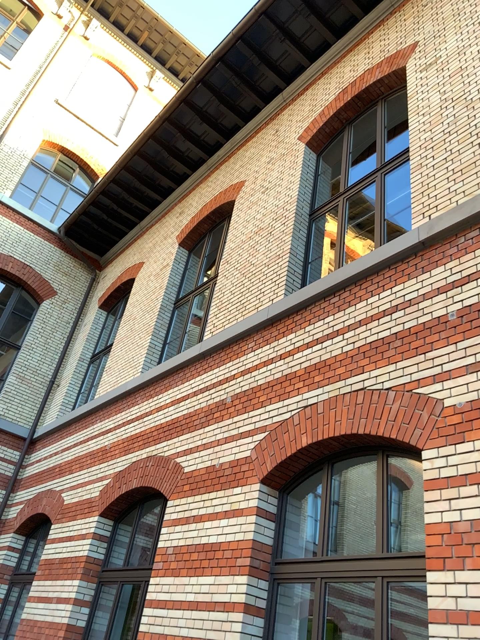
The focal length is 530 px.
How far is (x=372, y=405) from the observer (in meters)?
4.30

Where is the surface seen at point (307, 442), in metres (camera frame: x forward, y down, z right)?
(4.66, 1.13, 0.60)

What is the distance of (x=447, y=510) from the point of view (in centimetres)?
335

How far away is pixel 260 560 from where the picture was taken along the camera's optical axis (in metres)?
4.52

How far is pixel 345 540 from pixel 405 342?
168 centimetres

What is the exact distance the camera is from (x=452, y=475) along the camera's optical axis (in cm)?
341

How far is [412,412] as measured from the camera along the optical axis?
395 cm

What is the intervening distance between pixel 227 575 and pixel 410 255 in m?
3.34

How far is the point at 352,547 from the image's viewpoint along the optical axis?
422 cm

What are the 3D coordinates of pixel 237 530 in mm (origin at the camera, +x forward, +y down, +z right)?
(4828, 1968, -15)

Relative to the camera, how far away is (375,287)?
16.2 feet

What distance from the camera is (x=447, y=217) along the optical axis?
4.47 meters

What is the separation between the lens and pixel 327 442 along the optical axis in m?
4.55

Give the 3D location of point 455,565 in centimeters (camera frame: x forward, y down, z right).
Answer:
(313, 148, 127)

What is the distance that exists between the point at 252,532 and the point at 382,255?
2.76 meters
